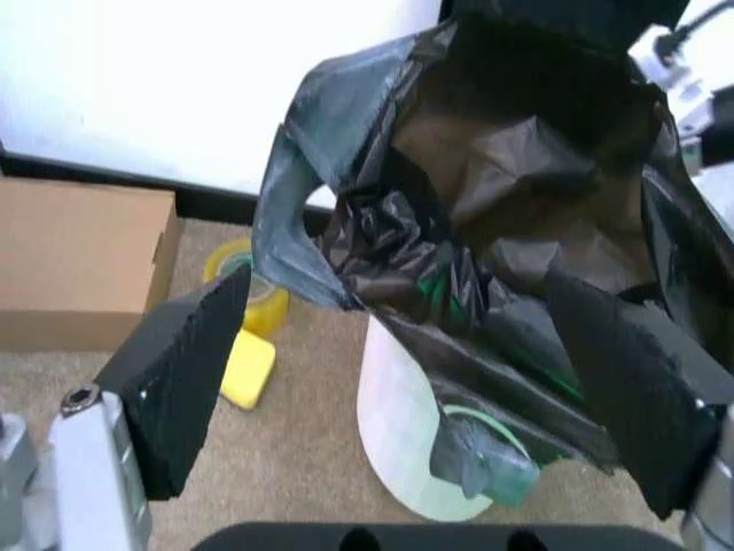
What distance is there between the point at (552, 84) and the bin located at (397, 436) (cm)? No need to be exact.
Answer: Approx. 28 centimeters
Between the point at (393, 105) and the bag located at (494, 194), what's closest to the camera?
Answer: The point at (393, 105)
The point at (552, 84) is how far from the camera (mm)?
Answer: Approx. 280 millimeters
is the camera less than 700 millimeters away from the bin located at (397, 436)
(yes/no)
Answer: Yes
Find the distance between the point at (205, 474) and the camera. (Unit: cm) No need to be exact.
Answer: Approx. 42 centimeters
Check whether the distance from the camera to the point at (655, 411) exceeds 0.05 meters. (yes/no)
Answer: Yes
